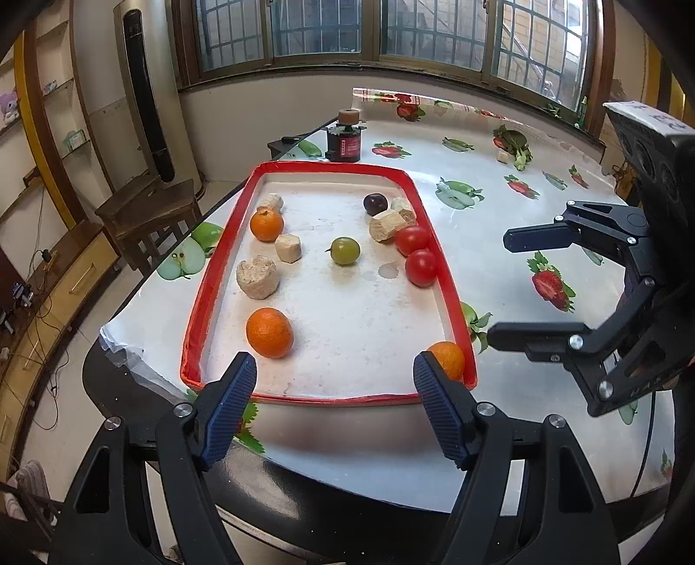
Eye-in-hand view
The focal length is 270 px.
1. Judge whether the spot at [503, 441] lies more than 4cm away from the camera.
Yep
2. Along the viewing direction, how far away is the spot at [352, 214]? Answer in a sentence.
It's 30.7cm away.
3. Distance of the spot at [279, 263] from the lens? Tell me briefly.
25.5cm from the camera.
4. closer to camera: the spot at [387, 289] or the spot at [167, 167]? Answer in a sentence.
The spot at [387, 289] is nearer.
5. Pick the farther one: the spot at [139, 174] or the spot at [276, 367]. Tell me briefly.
Looks like the spot at [139, 174].
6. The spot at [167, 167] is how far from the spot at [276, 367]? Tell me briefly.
188.5cm
